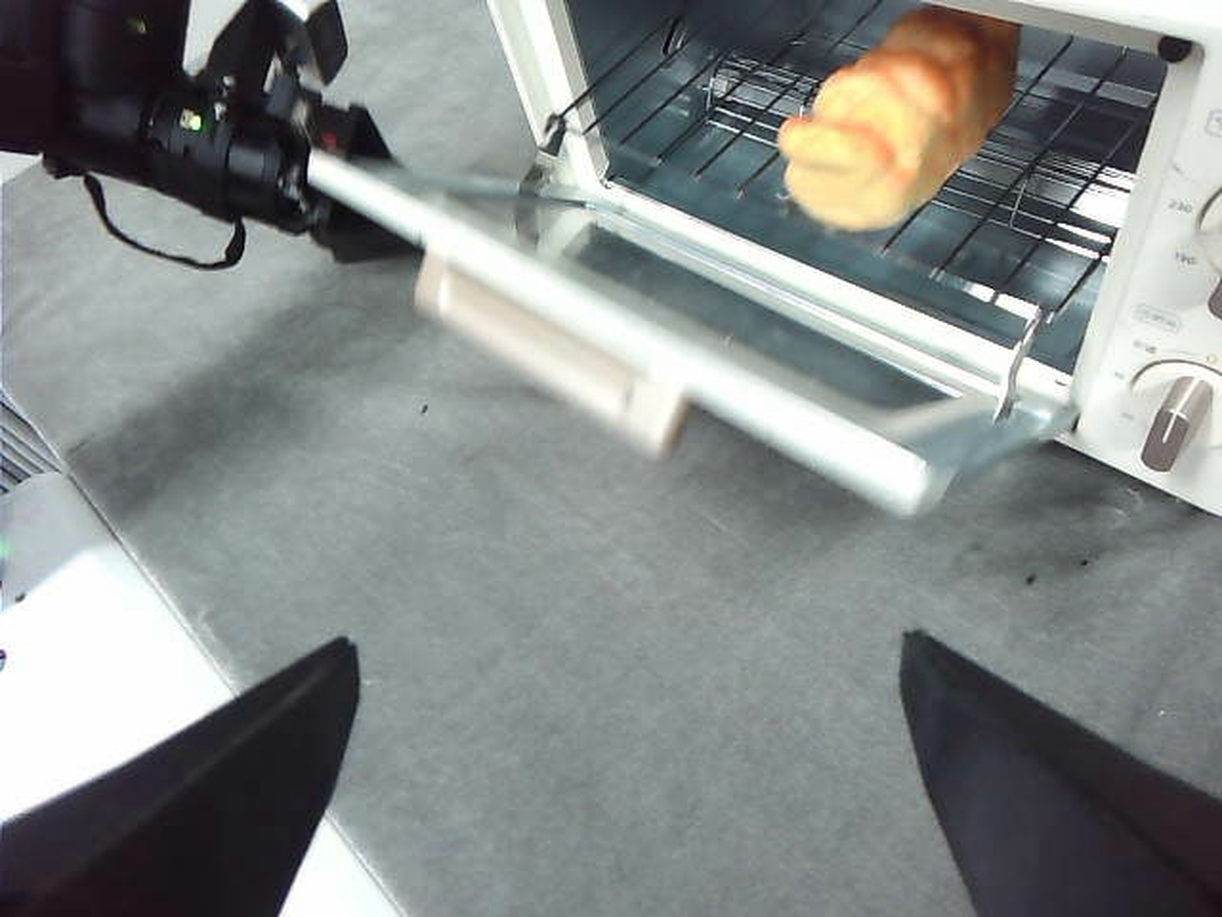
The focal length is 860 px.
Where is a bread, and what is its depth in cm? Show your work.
Position in the image: (902, 115)
Opposite edges: (856, 63), (959, 165)
Span in pixels = √((959 - 856)² + (165 - 63)²) = 145 px
Real span ≈ 5.6 cm
Depth = focal length × real span / span in pixels = 860 × 5.6 / 145 = 33.2 cm
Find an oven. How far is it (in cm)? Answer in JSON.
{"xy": [646, 272], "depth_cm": 49.5}
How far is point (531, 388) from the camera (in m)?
0.464
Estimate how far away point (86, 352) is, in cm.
56.2
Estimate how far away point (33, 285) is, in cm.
62.0
